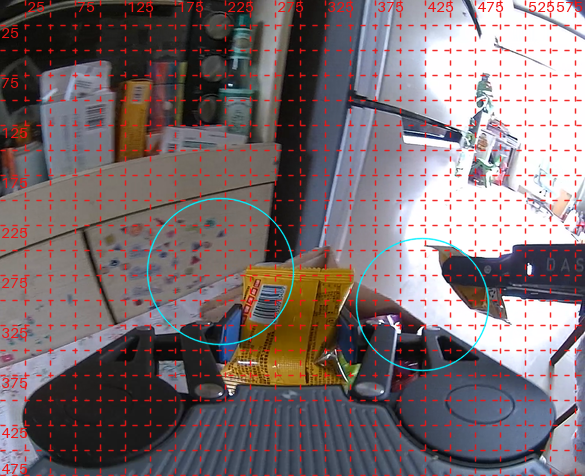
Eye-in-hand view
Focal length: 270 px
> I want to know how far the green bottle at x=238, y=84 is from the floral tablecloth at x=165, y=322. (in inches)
13.3in
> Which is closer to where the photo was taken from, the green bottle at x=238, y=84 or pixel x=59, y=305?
pixel x=59, y=305
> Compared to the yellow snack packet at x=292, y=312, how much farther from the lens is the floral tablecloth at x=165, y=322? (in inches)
7.6in
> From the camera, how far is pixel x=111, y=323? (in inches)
11.8in
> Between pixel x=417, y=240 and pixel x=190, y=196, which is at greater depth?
pixel x=417, y=240
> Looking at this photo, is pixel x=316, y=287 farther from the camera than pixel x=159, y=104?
no
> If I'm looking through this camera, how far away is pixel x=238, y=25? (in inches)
10.8in
